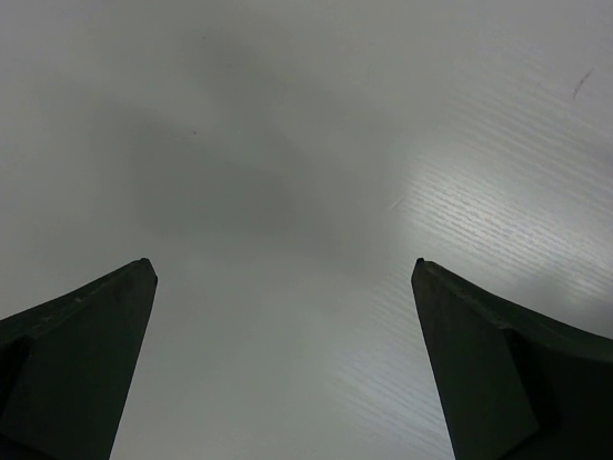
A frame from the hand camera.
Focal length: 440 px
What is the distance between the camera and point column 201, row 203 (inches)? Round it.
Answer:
10 inches or so.
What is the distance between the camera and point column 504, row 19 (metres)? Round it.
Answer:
Approximately 0.22 metres.
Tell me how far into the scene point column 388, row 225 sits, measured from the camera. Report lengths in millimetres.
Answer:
Roughly 249 millimetres from the viewpoint.
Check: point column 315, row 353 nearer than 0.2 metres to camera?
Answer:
No
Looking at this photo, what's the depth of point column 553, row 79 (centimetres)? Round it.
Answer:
Estimated at 22 centimetres.
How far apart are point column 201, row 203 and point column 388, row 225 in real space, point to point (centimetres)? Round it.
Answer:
They're about 11 centimetres apart.
